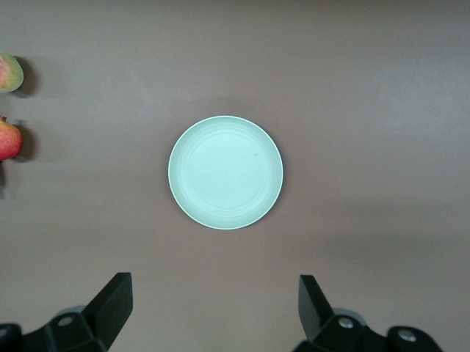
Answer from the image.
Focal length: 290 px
Is the green plate located at (226, 173) less than 0.33 m from where the fingers end? True or false?
=> False
